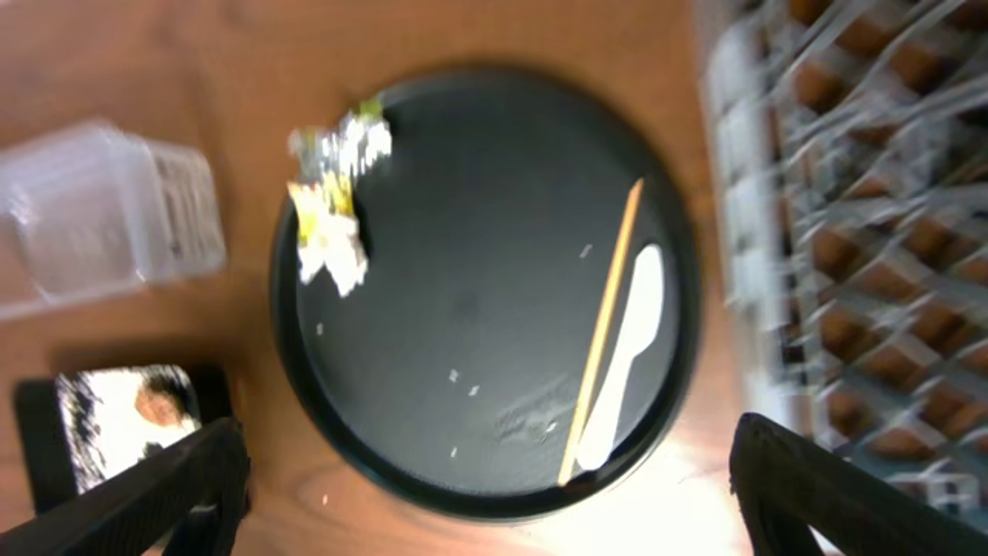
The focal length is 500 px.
> Lateral offset, tool tip to the round tray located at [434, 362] (millimeters)?
That's 49 mm to the left.
> How far is the chopstick beyond where the jaws currently end, along the gripper axis (millimeters)?
The chopstick: 267 mm.
> What forward advance puts the fingertips level with the round tray (millimeters)?
About 286 mm along the axis.
> left or right for the chopstick
Right, no doubt.
